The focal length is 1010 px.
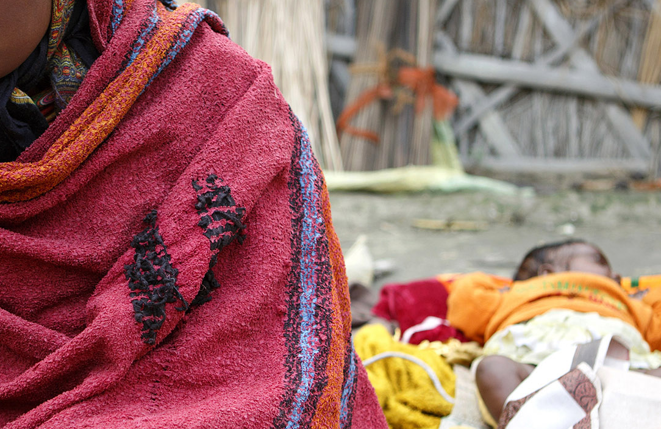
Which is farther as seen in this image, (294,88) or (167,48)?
(294,88)

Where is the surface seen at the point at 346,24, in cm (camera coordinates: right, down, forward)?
(8, -110, 595)

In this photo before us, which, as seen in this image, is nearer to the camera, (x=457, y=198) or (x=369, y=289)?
(x=369, y=289)

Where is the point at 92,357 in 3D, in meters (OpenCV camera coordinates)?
(-0.36, 0.22, 1.51)

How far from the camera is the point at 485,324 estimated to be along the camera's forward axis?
304cm

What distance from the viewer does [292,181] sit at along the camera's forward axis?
64.8 inches

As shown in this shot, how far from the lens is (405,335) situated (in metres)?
3.14

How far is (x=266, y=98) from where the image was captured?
166 cm

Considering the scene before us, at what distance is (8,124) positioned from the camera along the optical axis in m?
1.56

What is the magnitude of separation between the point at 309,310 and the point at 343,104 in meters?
4.55

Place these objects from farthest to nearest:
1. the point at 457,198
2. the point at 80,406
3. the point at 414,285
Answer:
the point at 457,198 > the point at 414,285 > the point at 80,406

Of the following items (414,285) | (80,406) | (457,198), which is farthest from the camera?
(457,198)

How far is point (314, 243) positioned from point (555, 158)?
180 inches

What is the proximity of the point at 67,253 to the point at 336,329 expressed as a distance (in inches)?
17.2

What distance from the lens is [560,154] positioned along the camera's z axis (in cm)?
603

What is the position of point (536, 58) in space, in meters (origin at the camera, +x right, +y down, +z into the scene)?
(1.13, -0.87, 5.87)

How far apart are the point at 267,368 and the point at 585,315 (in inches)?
59.1

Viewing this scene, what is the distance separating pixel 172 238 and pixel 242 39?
4470 mm

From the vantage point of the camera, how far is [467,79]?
5.95 m

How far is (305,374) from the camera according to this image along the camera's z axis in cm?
151

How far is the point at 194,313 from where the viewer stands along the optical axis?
1.53m

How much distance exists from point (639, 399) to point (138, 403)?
124cm

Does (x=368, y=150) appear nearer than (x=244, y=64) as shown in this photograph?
No
